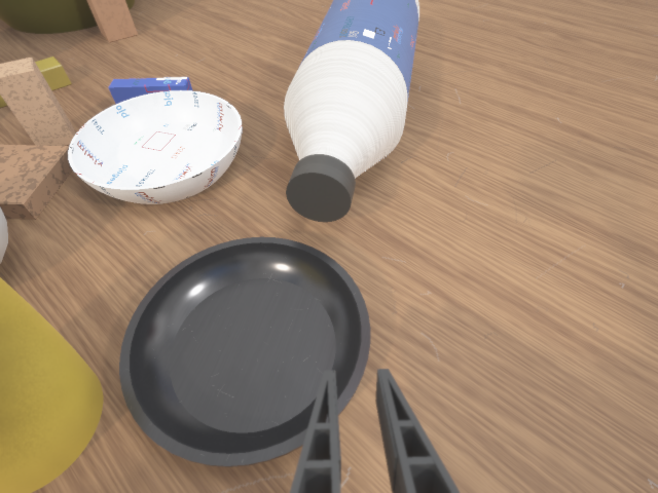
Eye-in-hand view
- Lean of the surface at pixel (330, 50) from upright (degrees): 75°
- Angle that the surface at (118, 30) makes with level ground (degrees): 90°
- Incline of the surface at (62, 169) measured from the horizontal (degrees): 90°
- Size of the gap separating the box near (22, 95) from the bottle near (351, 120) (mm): 147 mm
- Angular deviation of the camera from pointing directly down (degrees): 40°
